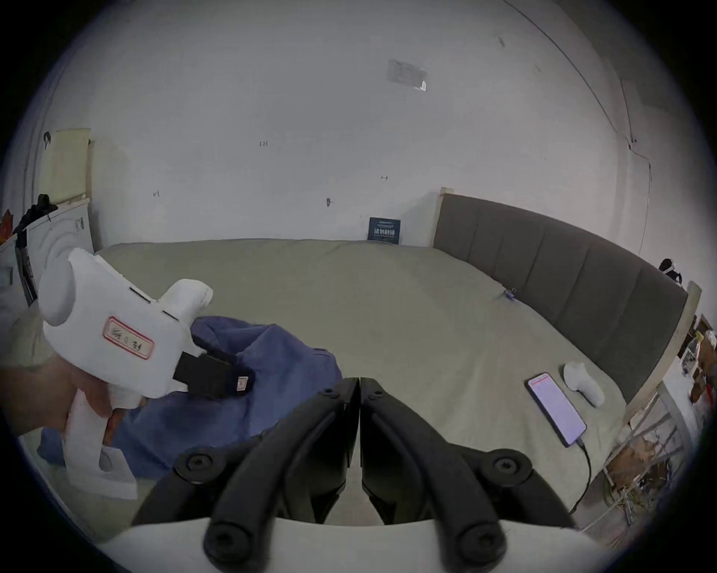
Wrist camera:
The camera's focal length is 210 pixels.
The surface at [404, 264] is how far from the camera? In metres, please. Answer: 0.748 m.
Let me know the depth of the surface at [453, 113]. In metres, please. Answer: 0.858 m.
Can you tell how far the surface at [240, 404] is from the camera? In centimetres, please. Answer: 20.0 cm.
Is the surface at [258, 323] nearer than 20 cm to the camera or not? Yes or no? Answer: No.
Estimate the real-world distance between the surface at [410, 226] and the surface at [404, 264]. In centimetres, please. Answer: 47.1 cm.
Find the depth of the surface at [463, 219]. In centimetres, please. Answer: 84.0 cm.
